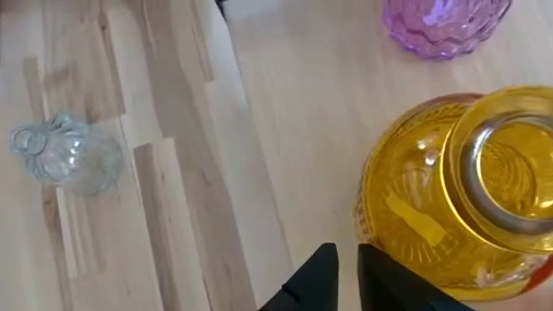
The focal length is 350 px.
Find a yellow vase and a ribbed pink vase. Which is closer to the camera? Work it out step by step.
Yellow vase: at (502, 174), depth ≈ 9.8 cm
Ribbed pink vase: at (439, 27), depth ≈ 18.0 cm
Comparison: 9.8 < 18.0
Closer: yellow vase
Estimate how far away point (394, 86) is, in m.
0.205
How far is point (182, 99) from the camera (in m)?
0.372
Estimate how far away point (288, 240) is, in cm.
19.5
